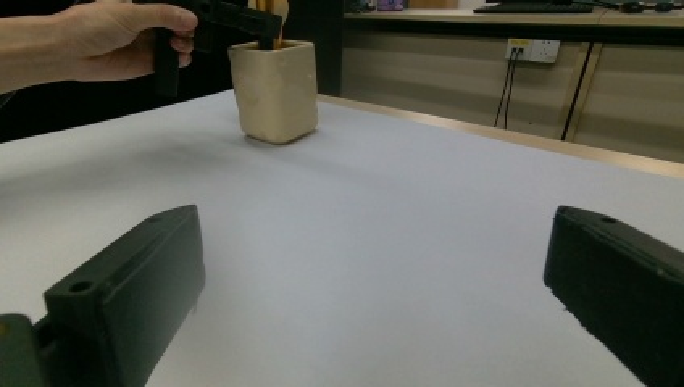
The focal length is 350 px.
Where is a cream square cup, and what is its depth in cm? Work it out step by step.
Pixel: (275, 73)
Edge pixels: (271, 50), (278, 142)
Size in the image = √((278 - 271)² + (142 - 50)²) = 92 px
Physical size ≈ 10.2 cm
Distance from the camera = focal length · physical size / size in the image = 350 · 10.2 / 92 = 38.8 cm
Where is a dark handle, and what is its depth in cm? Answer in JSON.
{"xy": [165, 52], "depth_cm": 34.9}
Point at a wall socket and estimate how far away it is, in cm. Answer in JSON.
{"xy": [539, 50], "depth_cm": 123.4}
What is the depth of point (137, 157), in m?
0.409
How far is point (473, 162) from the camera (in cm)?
37.0
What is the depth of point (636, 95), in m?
1.151
